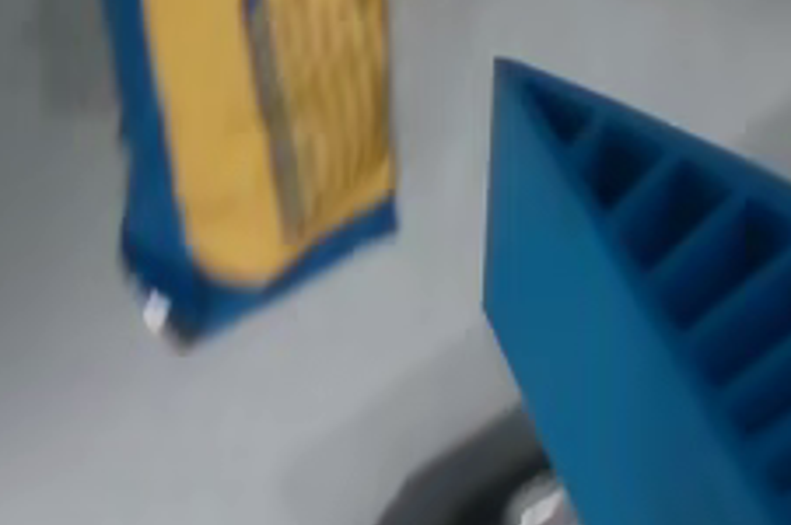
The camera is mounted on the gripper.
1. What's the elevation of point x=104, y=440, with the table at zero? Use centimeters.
Approx. 0.0 cm
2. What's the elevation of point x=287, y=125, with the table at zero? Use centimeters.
Approx. 2.8 cm
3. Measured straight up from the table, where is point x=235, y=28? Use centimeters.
Approx. 2.9 cm
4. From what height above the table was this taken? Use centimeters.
Approx. 27.3 cm
